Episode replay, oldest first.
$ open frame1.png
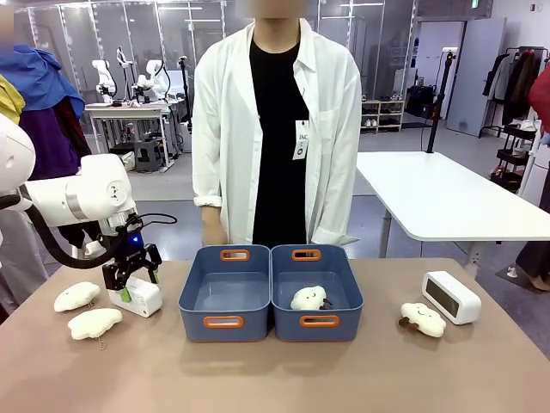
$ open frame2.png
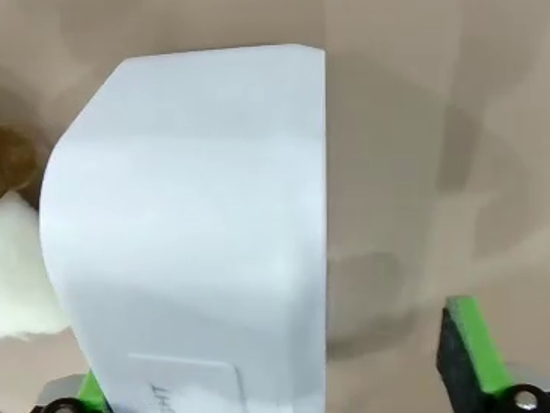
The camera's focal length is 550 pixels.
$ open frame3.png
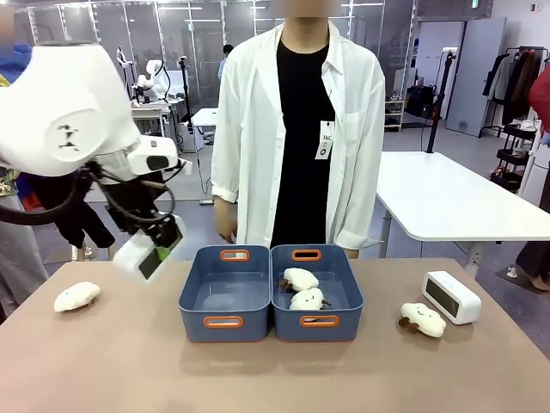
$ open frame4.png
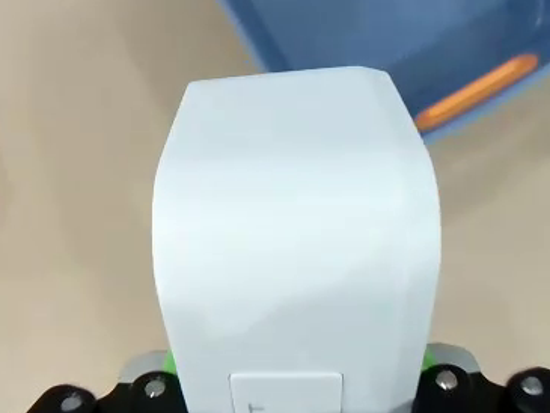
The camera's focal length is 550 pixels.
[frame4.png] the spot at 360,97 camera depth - 10.5 cm.
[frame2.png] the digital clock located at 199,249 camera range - 8.0 cm.
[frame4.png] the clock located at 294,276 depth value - 8.6 cm.
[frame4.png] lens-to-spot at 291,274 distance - 8.6 cm.
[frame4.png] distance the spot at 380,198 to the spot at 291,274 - 1.8 cm.
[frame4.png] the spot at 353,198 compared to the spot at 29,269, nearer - The spot at 353,198.
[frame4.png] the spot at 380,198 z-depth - 8.2 cm.
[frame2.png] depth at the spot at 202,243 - 8.0 cm.
